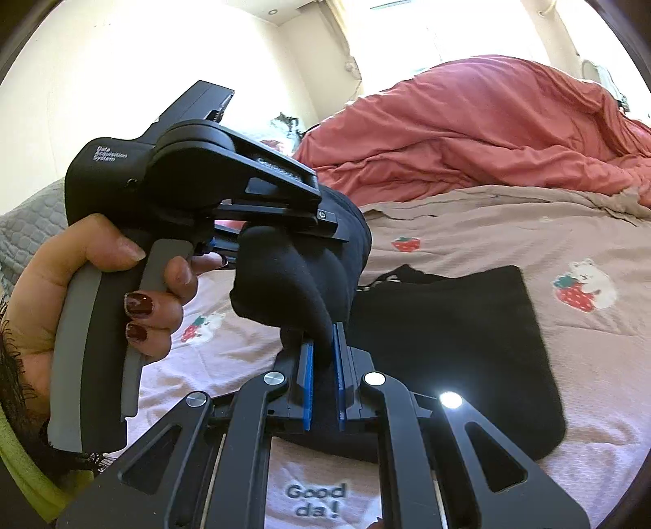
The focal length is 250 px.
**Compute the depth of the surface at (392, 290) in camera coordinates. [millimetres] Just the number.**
311

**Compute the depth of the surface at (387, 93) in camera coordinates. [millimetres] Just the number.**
509

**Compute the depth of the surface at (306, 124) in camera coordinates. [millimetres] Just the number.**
2432

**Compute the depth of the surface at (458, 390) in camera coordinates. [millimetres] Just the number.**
158

